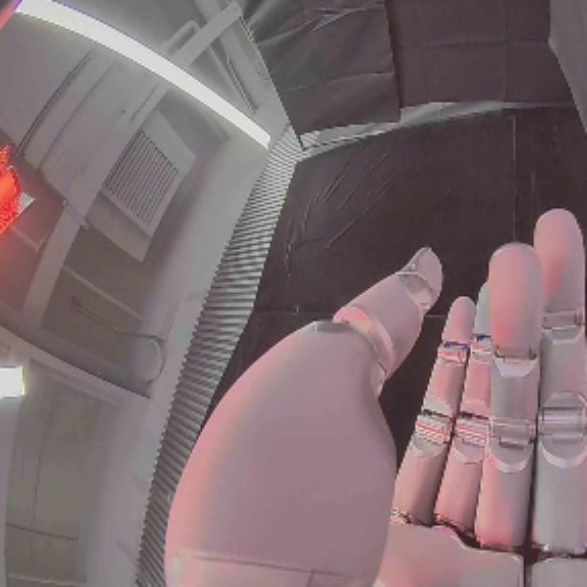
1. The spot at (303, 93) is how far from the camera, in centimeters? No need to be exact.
136 centimeters
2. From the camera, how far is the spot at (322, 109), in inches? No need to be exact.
54 inches
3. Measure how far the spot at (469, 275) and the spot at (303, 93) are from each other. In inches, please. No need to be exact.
44 inches
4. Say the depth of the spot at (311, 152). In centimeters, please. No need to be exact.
166 centimeters
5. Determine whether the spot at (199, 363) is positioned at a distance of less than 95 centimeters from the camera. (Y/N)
N
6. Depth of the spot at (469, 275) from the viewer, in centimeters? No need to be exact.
69 centimeters
